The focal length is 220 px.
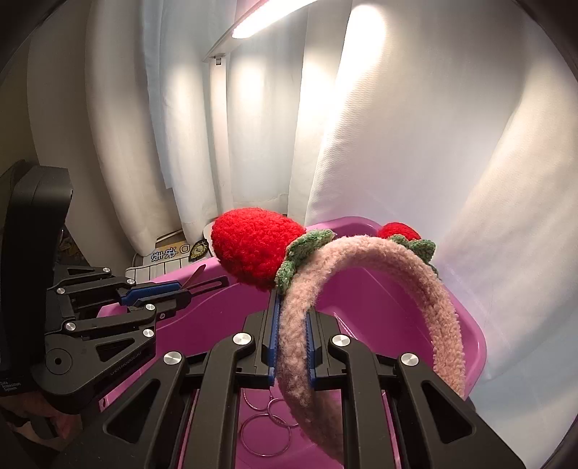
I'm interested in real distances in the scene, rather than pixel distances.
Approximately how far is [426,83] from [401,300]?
259 millimetres

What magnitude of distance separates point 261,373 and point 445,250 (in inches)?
9.17

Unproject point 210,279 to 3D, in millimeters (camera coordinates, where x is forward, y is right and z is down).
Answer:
(222, -84, 34)

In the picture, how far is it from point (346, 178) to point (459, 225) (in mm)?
132

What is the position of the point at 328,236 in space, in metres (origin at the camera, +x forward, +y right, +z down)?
(0.116, 0.020, -0.005)

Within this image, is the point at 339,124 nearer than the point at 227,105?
Yes

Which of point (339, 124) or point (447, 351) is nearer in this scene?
point (447, 351)

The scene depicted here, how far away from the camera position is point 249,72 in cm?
29.7

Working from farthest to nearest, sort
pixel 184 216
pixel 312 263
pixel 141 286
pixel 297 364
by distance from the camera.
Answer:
pixel 184 216 → pixel 141 286 → pixel 312 263 → pixel 297 364

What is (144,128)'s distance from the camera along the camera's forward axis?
13.12 inches

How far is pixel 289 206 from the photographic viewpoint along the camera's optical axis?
18.66 inches

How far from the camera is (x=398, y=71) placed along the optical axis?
0.452 feet

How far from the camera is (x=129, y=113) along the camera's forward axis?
28.9cm

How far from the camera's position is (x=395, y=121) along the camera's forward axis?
0.590 feet

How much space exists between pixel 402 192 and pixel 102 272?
326 mm

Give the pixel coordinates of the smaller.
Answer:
(399, 231)

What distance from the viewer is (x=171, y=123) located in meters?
0.29

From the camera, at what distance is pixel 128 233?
407mm

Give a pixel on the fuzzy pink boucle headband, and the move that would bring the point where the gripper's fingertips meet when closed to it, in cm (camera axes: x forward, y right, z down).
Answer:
[397, 263], offset (-1.5, 5.9, -2.7)
